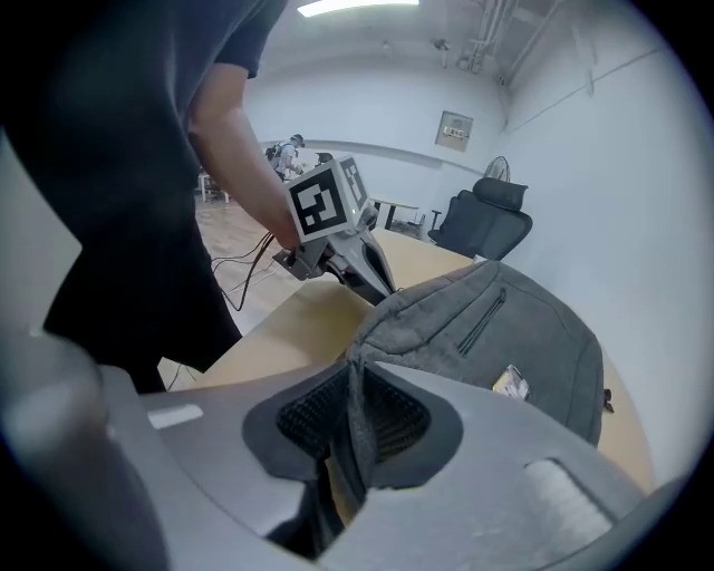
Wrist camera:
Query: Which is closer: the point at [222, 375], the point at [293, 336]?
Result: The point at [222, 375].
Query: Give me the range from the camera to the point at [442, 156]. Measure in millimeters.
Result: 1839 mm.
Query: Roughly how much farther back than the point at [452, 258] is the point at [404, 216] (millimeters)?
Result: 1882 mm.
